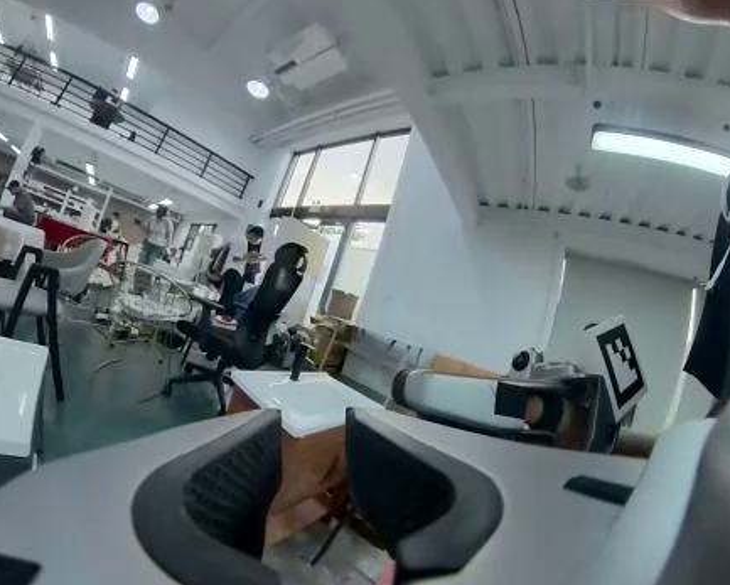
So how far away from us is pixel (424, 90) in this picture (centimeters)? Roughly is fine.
Roughly 159 cm
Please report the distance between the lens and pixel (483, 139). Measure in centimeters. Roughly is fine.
Roughly 216 cm
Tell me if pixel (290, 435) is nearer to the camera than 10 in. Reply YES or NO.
NO
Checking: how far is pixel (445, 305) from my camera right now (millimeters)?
Roughly 3440 mm
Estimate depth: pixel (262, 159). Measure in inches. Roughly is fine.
Roughly 272 in
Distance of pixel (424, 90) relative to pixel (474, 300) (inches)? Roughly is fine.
Roughly 98 in
